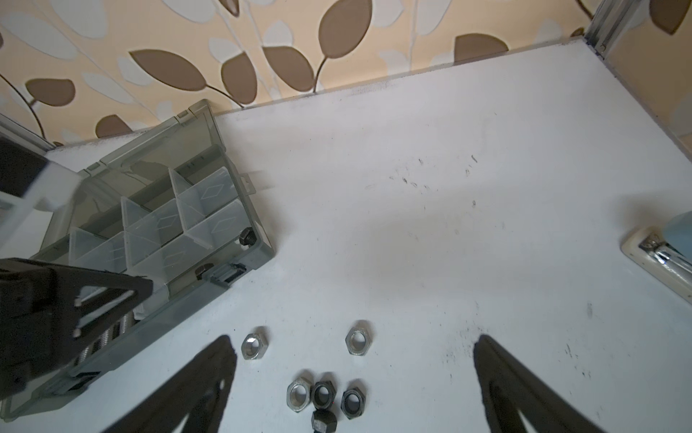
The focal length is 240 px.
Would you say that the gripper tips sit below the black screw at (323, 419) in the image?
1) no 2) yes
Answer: 1
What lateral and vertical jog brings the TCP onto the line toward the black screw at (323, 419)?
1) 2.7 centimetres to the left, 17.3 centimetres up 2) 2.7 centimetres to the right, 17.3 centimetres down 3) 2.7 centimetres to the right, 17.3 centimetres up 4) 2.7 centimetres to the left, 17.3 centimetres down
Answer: 4
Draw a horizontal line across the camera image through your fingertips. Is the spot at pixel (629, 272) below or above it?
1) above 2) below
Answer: 1
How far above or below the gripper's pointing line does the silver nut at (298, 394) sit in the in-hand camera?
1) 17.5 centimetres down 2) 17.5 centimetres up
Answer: 1
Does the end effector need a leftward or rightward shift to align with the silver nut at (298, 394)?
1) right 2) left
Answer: 2
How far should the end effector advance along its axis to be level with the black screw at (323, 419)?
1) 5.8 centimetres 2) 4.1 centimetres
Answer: 1
